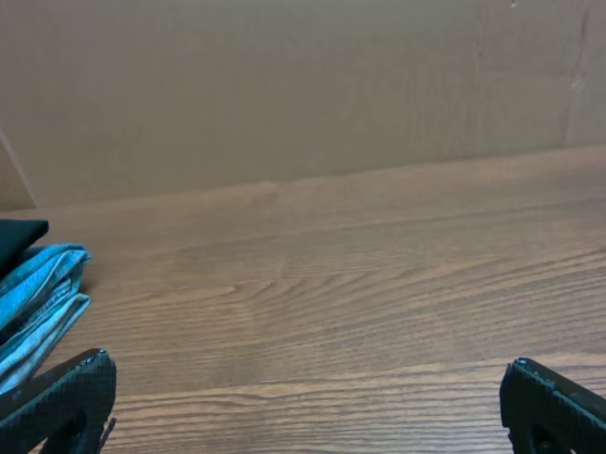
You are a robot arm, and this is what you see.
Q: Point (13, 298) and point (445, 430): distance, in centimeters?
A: Best guess: 33.2 cm.
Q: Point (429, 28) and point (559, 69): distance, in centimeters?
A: Best guess: 19.6 cm.
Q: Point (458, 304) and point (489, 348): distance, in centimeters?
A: Best guess: 5.0 cm.
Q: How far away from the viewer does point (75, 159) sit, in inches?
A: Maybe 23.6 in.
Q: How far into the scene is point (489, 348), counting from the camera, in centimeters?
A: Point (489, 348) sits about 30.0 cm away.
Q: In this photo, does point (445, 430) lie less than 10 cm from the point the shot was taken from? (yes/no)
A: no
